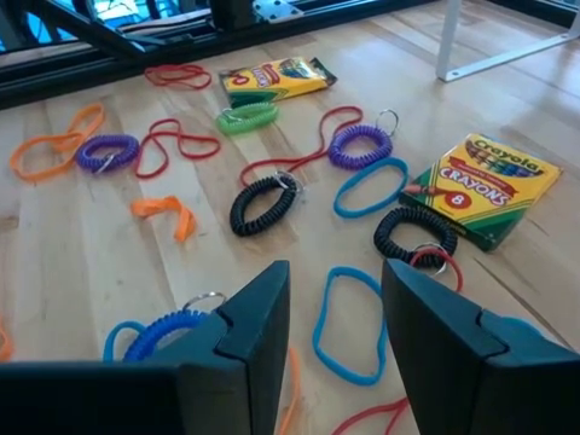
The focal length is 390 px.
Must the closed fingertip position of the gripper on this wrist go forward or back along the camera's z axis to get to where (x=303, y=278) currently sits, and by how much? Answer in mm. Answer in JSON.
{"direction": "forward", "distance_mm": 131}

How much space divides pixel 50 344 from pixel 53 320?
0.016 m

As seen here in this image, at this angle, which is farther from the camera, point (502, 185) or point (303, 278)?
point (502, 185)

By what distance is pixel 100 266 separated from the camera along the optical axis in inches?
10.29

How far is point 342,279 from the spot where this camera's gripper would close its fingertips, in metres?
0.131

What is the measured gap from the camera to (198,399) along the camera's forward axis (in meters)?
0.037

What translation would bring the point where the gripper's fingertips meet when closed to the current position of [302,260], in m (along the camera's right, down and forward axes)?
(-0.007, 0.009, 0.141)

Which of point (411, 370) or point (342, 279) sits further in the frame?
point (342, 279)

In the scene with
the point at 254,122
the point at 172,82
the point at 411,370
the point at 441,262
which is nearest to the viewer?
the point at 411,370

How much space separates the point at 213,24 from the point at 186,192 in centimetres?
29.6

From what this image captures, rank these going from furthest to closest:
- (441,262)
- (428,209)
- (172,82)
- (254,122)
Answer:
1. (172,82)
2. (254,122)
3. (428,209)
4. (441,262)

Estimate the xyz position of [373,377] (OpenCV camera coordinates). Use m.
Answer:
(0.042, 0.079, 0.192)

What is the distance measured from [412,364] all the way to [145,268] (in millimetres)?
209

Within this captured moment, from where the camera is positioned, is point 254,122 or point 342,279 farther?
point 254,122

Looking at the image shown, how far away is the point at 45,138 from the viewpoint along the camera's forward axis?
14.74 inches

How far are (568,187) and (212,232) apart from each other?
0.259m

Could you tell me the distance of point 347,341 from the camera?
0.685 feet

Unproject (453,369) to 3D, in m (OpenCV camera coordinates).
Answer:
(0.029, 0.026, 0.067)

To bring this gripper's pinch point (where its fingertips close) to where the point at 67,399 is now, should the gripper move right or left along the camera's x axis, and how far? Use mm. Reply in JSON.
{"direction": "left", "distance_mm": 34}

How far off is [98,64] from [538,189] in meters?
0.460

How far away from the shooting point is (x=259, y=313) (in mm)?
73

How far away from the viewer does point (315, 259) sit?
250 mm

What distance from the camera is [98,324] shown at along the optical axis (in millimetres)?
230

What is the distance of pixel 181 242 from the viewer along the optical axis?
0.886 feet

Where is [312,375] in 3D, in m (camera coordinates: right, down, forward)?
(0.011, 0.079, 0.198)

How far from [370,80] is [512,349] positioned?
1.287ft

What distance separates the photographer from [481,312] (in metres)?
0.074
